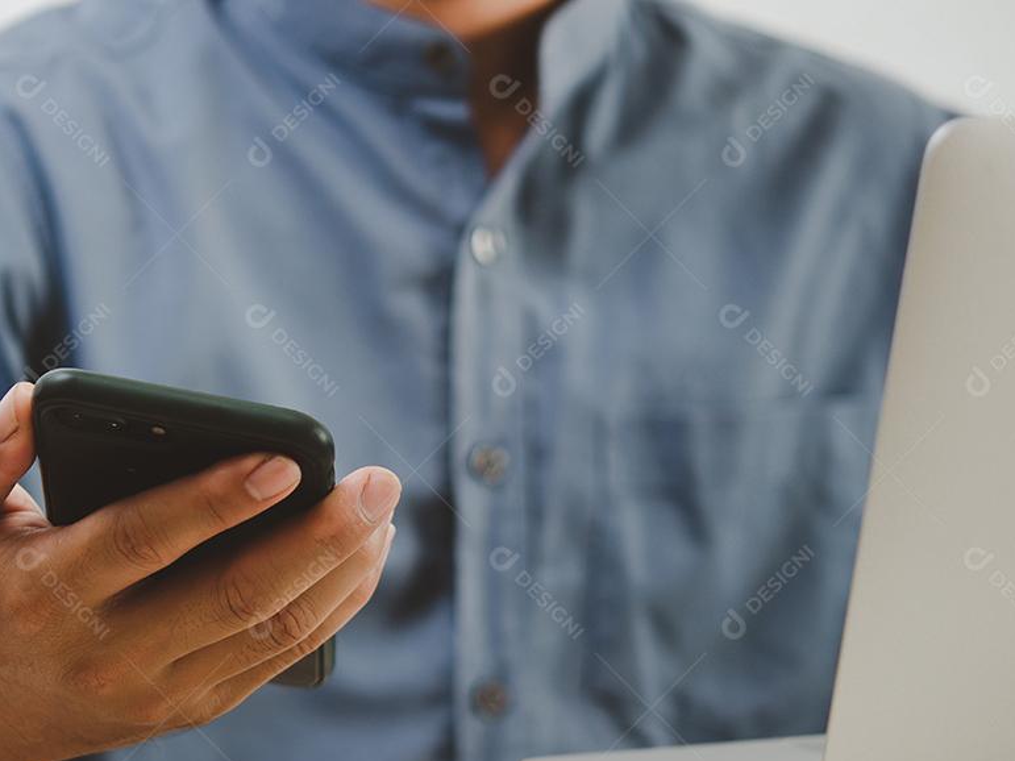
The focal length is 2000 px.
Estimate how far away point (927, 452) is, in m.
0.445
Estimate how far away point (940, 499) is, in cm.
44.8
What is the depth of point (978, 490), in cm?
44.9
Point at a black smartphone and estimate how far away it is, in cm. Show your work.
Pixel: (165, 449)
Endpoints: (34, 398), (304, 510)
Apparent span = √((304 − 34)² + (510 − 398)²) = 292 px
Real span ≈ 7.4 cm
Depth = focal length × real span / apparent span = 2000 × 7.4 / 292 = 50.7 cm
